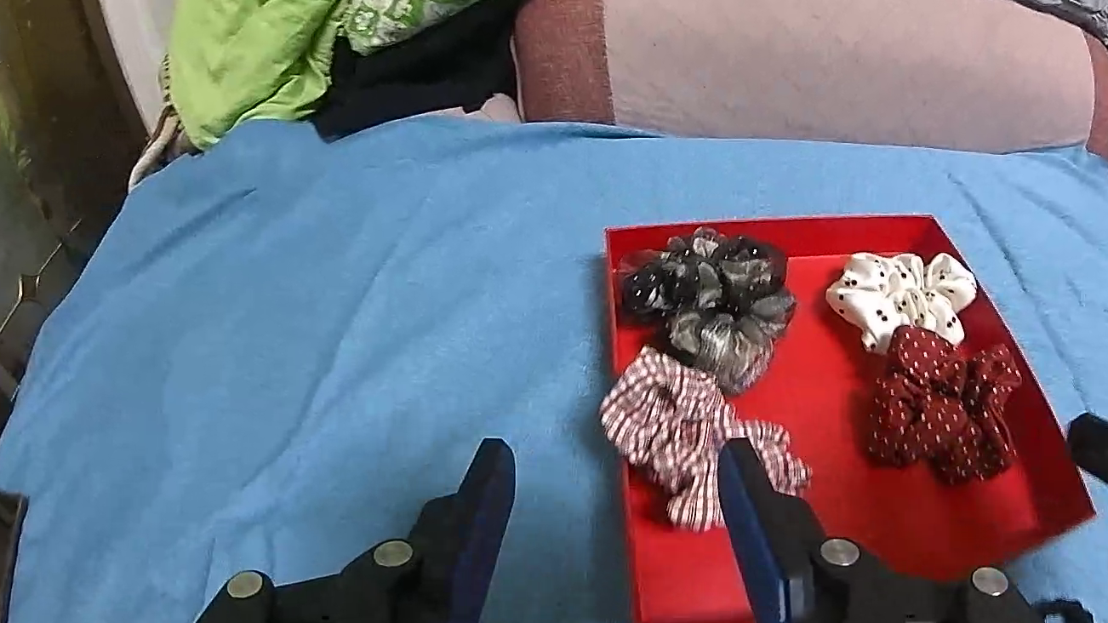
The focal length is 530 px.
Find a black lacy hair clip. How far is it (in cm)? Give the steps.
Pixel: (718, 295)
Edges: (651, 252), (778, 338)
Apparent span = √((778 - 651)² + (338 - 252)²) = 153 px
Actual span ≈ 8.3 cm
Depth = focal length · actual span / apparent span = 530 · 8.3 / 153 = 28.8 cm
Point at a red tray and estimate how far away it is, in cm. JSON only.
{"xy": [931, 529], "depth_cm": 21.0}
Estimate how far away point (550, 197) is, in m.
0.411
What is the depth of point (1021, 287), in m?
0.319
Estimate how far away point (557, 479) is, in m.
0.244
